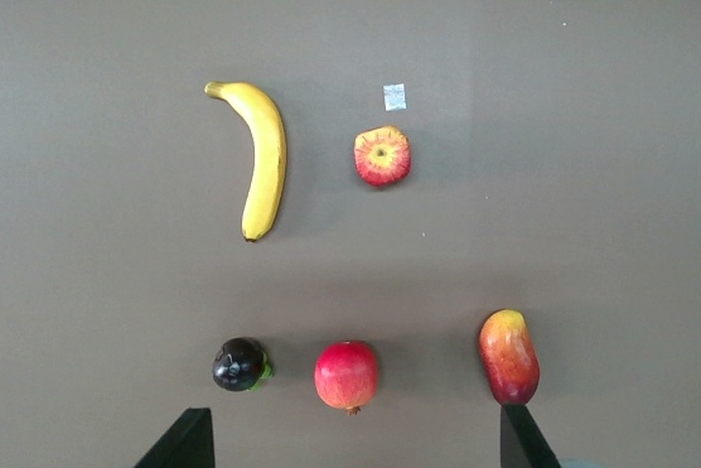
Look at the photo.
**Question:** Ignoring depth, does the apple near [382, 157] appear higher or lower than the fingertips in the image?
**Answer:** higher

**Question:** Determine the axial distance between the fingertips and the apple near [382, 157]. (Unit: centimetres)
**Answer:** 38.6

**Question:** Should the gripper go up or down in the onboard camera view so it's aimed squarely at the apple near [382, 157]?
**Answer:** up

